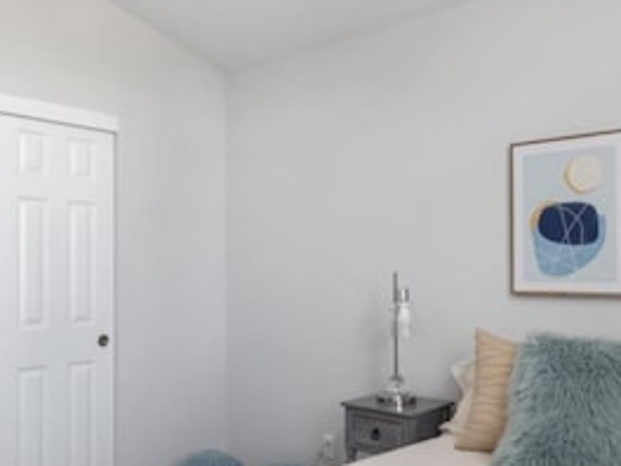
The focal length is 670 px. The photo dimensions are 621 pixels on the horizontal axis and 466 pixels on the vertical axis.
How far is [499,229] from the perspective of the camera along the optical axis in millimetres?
2865

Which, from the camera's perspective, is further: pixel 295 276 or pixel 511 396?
pixel 295 276

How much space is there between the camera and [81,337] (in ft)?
11.0

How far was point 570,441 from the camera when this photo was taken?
1957 millimetres

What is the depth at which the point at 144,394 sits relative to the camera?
11.7ft

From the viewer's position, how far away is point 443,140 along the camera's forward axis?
3.09 metres

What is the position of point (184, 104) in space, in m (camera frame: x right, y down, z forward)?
(-0.71, -0.70, 3.92)

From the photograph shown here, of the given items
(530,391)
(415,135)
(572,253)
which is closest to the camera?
(530,391)

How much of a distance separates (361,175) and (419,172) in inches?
13.6

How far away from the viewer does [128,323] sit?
3.54m

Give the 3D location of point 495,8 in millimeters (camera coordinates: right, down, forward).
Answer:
(779, -924, 2988)

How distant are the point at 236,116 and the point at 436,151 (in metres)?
1.41

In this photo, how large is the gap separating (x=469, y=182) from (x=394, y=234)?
44 centimetres

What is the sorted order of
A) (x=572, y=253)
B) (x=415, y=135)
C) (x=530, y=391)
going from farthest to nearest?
(x=415, y=135) > (x=572, y=253) > (x=530, y=391)

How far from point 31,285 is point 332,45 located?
1921 millimetres

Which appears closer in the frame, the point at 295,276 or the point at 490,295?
the point at 490,295

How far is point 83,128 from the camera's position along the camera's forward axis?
3448mm

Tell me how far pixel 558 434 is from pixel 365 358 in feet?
4.54

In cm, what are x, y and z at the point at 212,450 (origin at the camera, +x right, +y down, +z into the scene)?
(-57, 127, 377)

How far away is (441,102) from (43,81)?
73.6 inches

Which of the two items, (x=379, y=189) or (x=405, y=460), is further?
(x=379, y=189)

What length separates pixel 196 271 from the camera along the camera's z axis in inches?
153

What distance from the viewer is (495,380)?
2.40 meters
